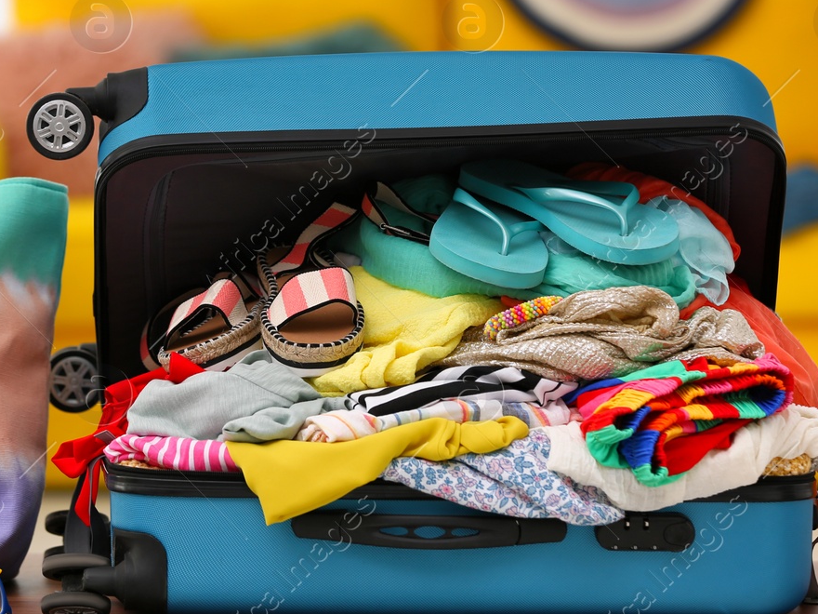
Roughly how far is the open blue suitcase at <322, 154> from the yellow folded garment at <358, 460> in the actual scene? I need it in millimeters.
271
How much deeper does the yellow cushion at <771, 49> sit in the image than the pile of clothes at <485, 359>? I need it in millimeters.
1538
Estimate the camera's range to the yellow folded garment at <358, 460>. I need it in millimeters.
1148
